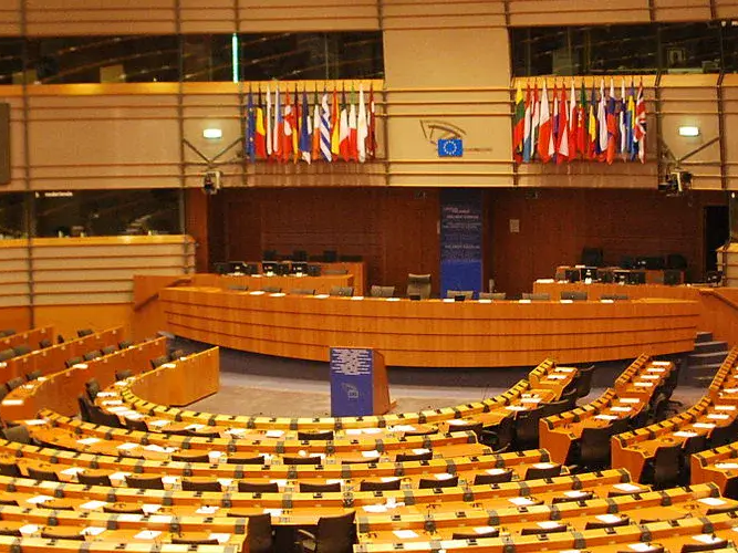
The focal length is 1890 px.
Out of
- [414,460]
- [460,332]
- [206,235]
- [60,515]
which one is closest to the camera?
[60,515]

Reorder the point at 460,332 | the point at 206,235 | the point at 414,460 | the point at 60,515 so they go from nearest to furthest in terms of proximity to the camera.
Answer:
the point at 60,515 < the point at 414,460 < the point at 460,332 < the point at 206,235

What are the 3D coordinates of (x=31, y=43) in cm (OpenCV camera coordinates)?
(-601, -415, 3350)

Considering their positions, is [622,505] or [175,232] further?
[175,232]

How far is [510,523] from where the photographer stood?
16.7 meters

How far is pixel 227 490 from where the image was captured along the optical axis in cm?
1829

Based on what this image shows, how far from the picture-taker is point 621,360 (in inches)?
1176

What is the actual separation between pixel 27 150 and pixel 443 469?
1596cm

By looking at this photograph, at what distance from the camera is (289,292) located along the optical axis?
31.3 metres

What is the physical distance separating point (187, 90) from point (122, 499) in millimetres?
16616

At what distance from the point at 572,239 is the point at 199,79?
24.4 feet

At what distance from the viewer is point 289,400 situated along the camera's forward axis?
28.6 meters

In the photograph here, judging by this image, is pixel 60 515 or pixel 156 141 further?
pixel 156 141

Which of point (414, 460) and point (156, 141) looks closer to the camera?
point (414, 460)

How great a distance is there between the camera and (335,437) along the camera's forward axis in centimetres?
2225

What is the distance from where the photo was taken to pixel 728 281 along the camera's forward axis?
31602 mm

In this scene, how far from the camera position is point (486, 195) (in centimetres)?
3507

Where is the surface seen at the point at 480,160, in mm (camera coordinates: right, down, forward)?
(1939, -2010, 32963)

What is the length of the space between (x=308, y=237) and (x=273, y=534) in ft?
66.4

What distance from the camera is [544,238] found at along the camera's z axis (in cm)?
3510

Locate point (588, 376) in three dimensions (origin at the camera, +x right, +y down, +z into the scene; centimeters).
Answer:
(302, 138, 2623)

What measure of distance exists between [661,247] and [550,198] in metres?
2.22

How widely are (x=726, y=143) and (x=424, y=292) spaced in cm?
560
